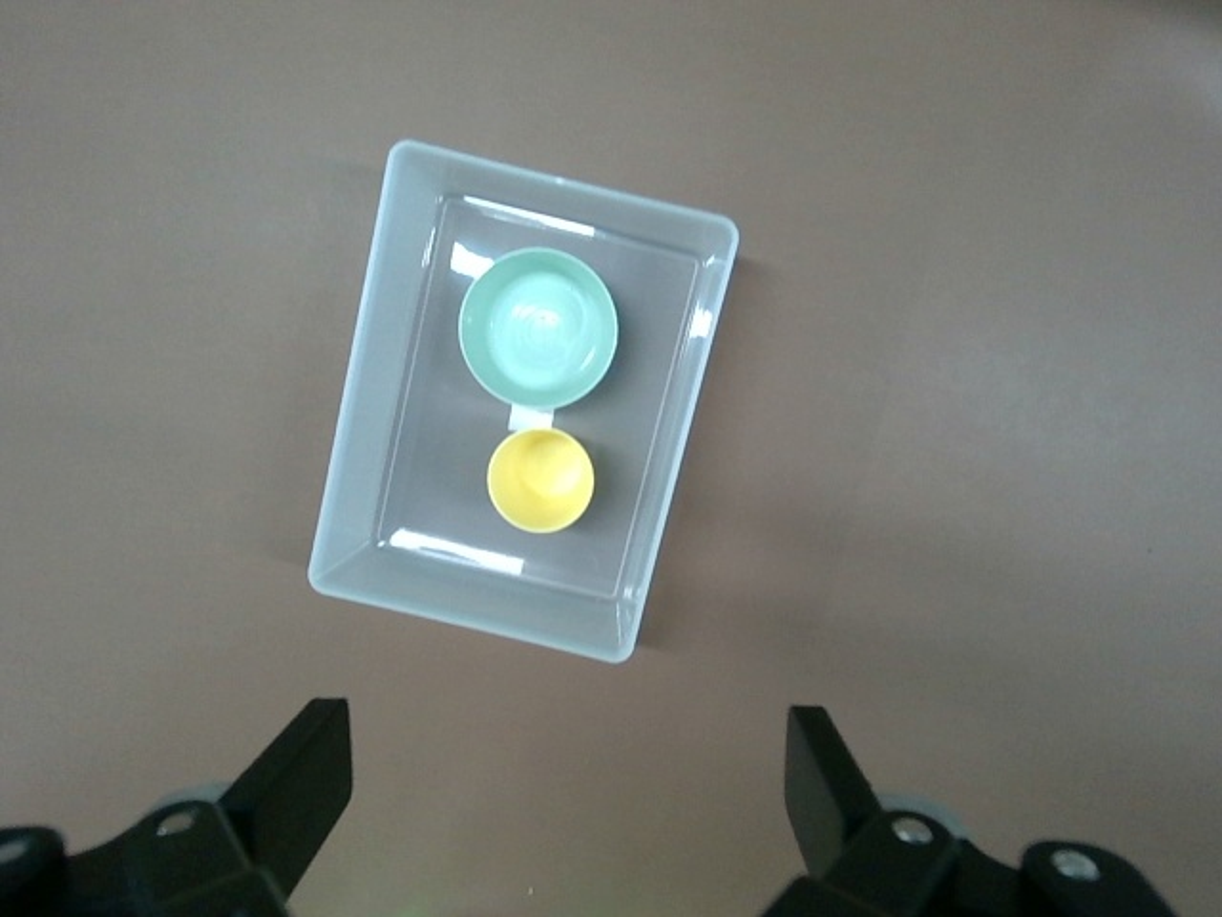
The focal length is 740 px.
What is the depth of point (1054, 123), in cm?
58.3
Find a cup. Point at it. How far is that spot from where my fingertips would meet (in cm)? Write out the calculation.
Where the fingertips would meet: pixel (570, 746), depth ≈ 16.4 cm
Cup: pixel (539, 480), depth ≈ 58.3 cm
Ahead = object depth − fingertip depth = 58.3 − 16.4 = 41.9 cm
Right of the fingertips ≈ -5.1 cm
Down from the fingertips ≈ -5.1 cm
Distance = √(ahead² + right² + down²) = √(41.9² + (-5.1)² + (-5.1)²) = 42.5 cm
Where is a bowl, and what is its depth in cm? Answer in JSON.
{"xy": [539, 329], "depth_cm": 60.6}
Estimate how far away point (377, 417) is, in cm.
58.1
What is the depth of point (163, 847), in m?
0.099
